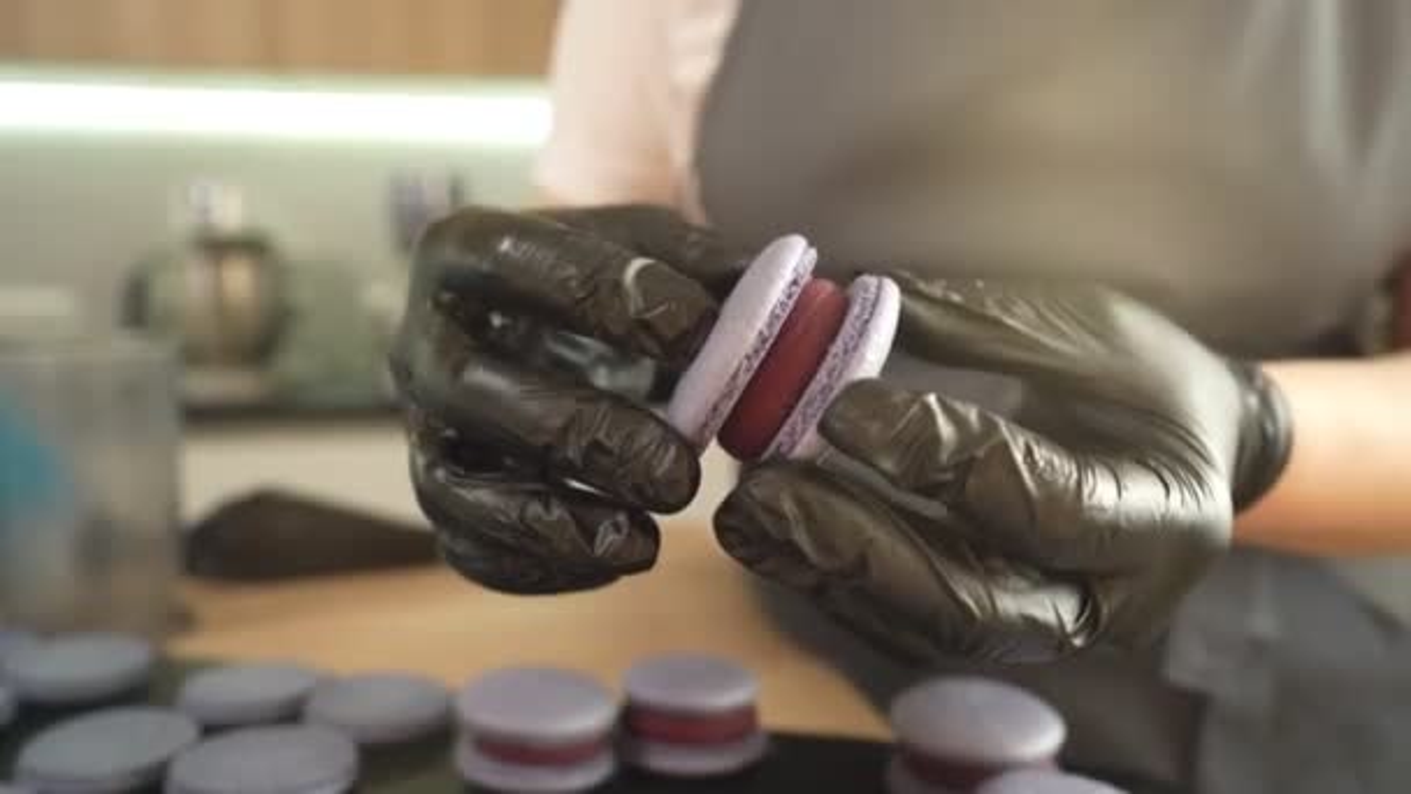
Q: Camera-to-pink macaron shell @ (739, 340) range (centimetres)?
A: 48.0
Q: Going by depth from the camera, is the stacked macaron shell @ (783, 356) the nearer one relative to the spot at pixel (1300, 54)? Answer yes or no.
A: yes
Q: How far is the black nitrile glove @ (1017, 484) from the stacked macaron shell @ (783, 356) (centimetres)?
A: 6.4
